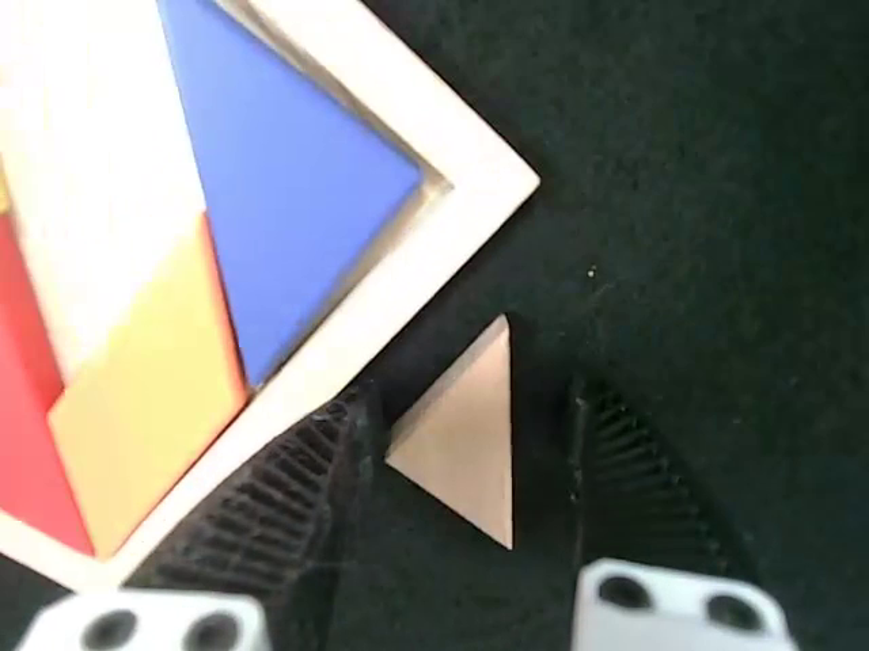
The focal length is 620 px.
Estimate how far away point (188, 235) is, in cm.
10.3
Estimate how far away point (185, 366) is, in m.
0.11
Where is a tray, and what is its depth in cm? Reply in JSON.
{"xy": [475, 168], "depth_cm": 10.0}
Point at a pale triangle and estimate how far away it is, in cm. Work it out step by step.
Pixel: (469, 445)
Endpoints: (391, 433), (512, 431)
Span in pixels = √((512 − 391)² + (433 − 431)²) = 121 px
Actual span ≈ 2.4 cm
Depth = focal length × actual span / span in pixels = 620 × 2.4 / 121 = 12.3 cm
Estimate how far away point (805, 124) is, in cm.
10.6
